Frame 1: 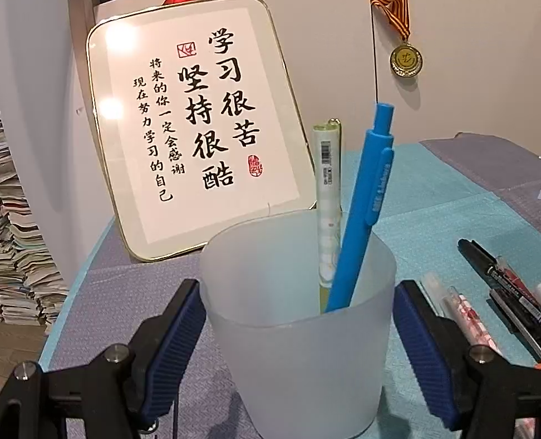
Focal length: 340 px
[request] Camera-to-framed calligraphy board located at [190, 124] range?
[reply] 29.8 cm
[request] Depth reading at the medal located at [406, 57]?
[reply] 54.7 cm
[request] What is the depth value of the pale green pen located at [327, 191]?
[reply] 10.7 cm
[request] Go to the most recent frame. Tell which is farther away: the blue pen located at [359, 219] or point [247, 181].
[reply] point [247, 181]
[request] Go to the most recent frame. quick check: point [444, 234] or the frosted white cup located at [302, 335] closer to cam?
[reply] the frosted white cup located at [302, 335]
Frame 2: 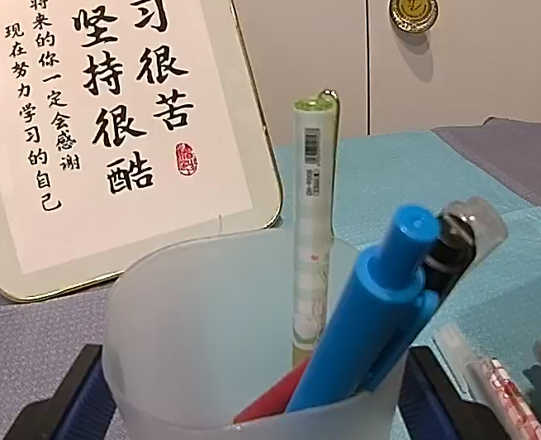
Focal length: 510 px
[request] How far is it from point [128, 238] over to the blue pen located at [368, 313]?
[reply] 24.0 cm
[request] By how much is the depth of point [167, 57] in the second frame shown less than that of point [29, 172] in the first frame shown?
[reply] 28.0 cm
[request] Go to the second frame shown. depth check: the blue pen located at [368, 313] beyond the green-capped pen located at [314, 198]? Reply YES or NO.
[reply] NO
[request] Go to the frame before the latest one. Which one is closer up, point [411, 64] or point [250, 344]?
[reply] point [250, 344]
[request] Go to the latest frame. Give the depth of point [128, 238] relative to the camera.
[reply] 29.3 cm
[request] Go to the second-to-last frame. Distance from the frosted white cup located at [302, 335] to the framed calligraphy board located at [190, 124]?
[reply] 25.0 cm
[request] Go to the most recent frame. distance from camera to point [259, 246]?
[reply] 14.3 cm
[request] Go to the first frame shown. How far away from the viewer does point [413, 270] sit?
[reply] 23.9 cm
